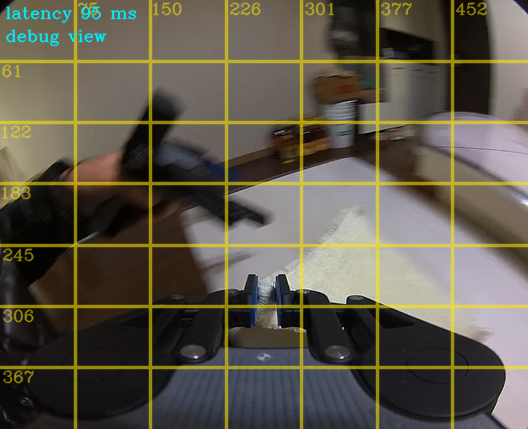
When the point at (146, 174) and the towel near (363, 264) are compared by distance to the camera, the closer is the point at (146, 174).
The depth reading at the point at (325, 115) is 2094 millimetres.
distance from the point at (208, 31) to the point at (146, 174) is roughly 1959 millimetres
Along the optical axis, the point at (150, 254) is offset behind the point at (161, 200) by 1116 millimetres.
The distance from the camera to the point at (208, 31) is 1461 millimetres.
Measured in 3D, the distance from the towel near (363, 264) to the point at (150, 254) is 1355 millimetres.
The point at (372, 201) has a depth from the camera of 405 millimetres.
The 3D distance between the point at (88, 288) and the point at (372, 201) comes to 1560 millimetres.
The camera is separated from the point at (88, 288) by 1184 millimetres.
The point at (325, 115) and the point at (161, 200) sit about 2194 millimetres from each other.
